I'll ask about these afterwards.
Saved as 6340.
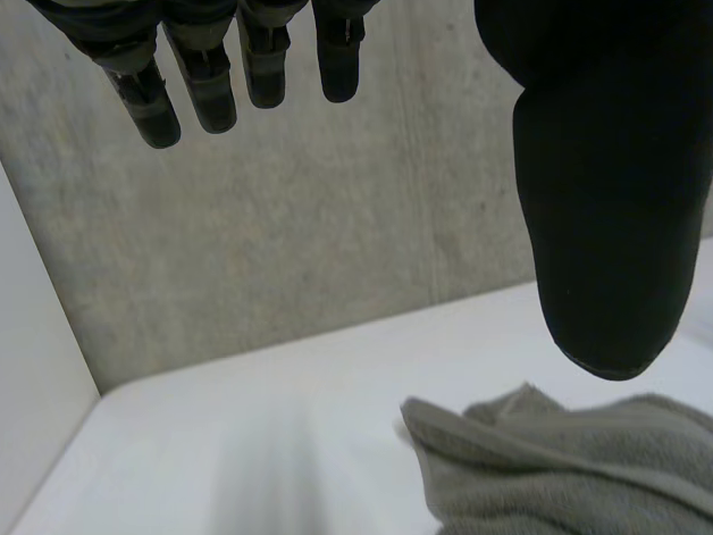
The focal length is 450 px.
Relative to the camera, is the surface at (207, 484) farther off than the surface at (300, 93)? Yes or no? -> No.
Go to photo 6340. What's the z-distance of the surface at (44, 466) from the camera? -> 52.0 centimetres.
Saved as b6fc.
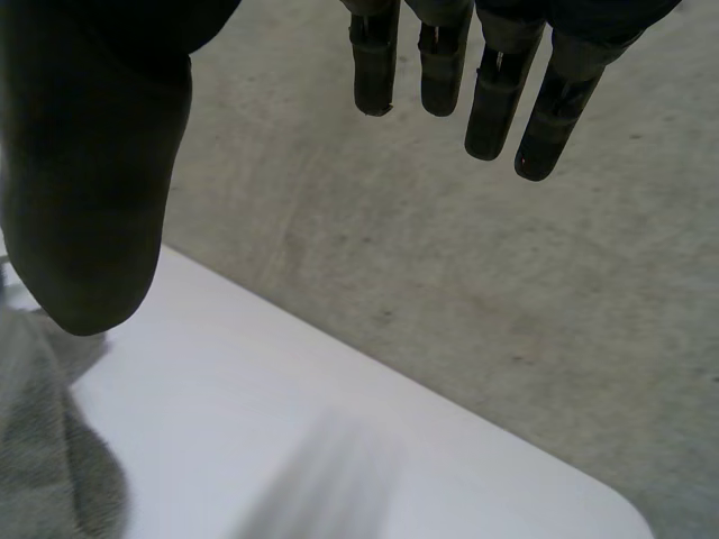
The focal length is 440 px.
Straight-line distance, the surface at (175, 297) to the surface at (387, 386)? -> 33.1 centimetres.
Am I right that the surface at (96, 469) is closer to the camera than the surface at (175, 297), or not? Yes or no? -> Yes.
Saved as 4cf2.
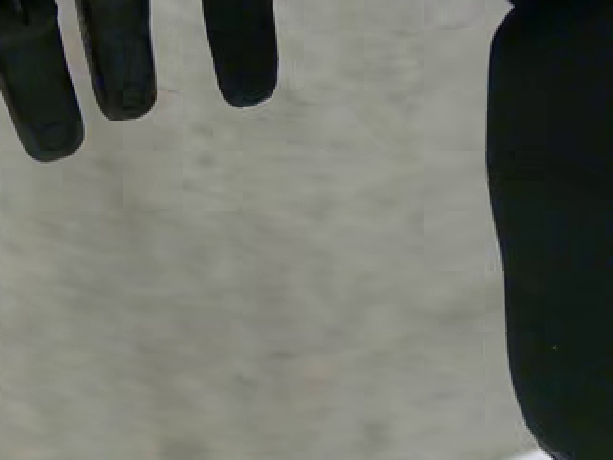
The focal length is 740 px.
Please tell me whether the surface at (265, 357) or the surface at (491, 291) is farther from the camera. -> The surface at (491, 291).
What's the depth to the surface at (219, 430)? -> 62.7 centimetres.
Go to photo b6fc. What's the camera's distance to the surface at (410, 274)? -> 66.9 centimetres.
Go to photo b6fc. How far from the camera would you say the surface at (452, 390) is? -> 68.2 centimetres.
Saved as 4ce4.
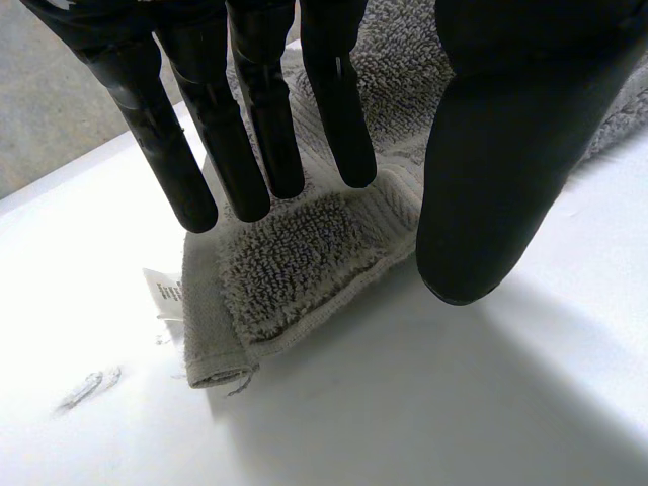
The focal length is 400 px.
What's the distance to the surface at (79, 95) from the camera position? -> 57.8 centimetres.
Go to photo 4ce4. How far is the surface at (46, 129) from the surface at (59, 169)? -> 6.0 centimetres.
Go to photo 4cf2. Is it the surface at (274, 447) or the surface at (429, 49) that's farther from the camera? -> The surface at (429, 49).
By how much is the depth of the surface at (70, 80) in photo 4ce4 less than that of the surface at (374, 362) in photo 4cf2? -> 13.7 centimetres.
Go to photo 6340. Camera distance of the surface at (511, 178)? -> 72.7 centimetres.
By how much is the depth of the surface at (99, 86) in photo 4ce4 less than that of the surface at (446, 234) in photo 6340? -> 15.1 centimetres.
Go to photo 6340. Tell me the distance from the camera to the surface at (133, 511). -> 43.7 centimetres.
